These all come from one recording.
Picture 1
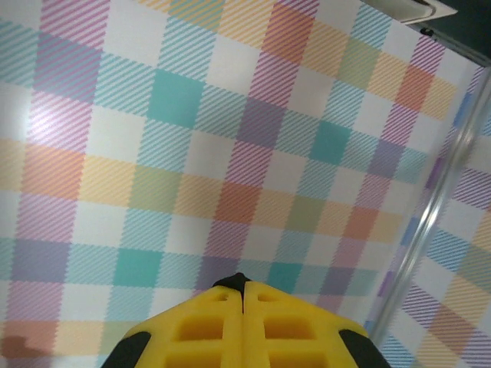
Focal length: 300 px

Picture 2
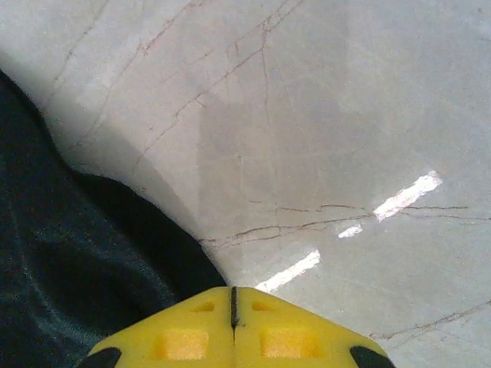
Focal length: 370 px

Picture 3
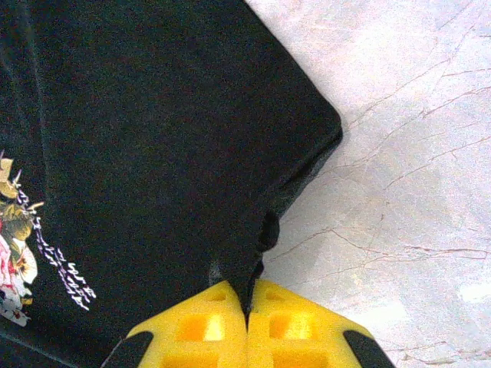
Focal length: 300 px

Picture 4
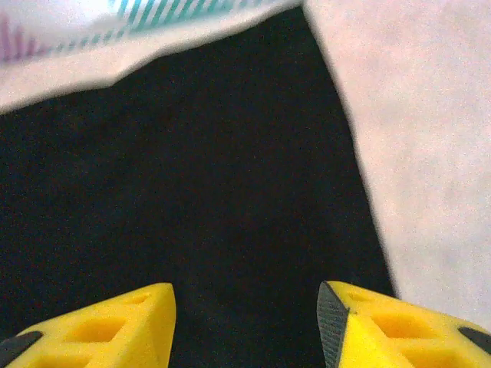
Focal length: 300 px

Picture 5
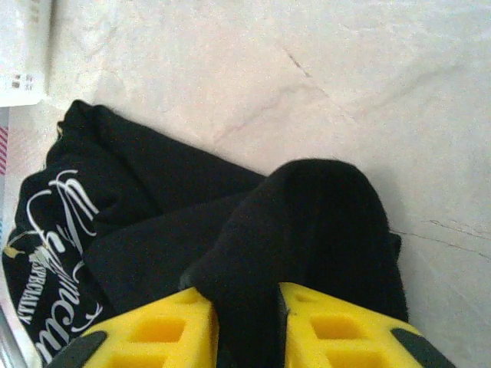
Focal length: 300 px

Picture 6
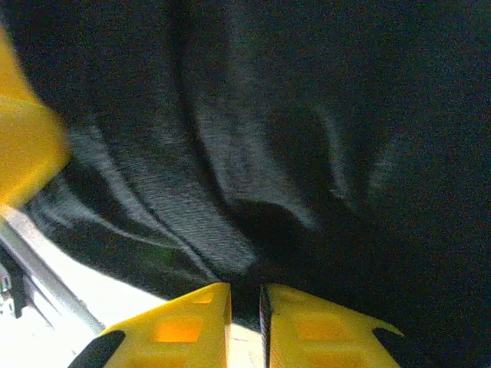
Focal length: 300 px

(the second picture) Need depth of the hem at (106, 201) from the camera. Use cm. 10.6 cm
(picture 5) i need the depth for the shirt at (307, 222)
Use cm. 11.0 cm
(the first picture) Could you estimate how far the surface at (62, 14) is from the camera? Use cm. 45.1 cm
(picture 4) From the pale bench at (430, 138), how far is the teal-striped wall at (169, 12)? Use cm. 21.5 cm
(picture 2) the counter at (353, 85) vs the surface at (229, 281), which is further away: the surface at (229, 281)
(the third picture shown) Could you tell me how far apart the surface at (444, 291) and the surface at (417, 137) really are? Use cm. 6.9 cm
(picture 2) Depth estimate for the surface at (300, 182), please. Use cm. 10.3 cm
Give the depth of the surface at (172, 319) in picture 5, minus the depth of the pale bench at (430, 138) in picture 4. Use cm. -11.6 cm
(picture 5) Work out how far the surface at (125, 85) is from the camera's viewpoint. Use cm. 24.8 cm
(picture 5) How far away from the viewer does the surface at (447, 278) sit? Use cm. 10.8 cm
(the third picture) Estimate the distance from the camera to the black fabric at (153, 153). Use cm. 18.1 cm
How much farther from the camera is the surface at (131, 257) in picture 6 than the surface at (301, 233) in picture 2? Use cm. 2.2 cm
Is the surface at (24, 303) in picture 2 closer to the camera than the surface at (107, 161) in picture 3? yes
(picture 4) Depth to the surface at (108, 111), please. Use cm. 23.2 cm
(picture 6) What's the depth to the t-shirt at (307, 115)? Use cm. 7.5 cm
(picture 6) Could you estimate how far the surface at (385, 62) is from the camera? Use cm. 6.4 cm
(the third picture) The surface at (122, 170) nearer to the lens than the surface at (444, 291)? no
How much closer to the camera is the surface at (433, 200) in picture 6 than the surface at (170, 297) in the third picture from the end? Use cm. 2.1 cm
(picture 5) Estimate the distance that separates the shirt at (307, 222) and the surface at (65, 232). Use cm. 17.3 cm
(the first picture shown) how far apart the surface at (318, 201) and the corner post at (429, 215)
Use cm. 36.6 cm
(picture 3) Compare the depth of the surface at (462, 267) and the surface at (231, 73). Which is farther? the surface at (231, 73)
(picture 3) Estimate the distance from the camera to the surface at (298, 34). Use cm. 13.7 cm
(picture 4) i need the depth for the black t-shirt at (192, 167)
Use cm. 21.1 cm
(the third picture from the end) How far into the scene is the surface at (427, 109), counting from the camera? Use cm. 18.9 cm
